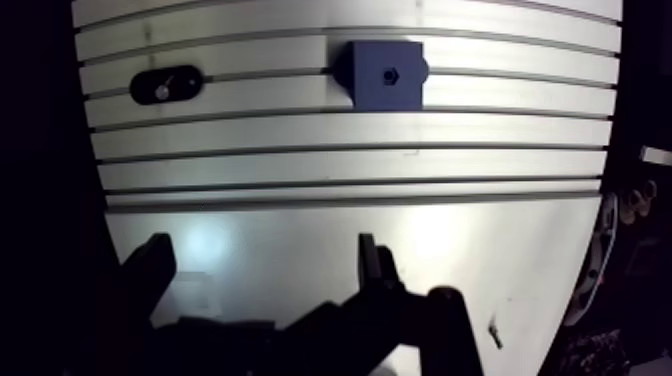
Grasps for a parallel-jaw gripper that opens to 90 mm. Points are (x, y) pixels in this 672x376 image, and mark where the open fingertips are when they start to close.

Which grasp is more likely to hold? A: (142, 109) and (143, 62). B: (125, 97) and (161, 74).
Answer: A

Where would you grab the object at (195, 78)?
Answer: [[143, 63], [151, 110]]

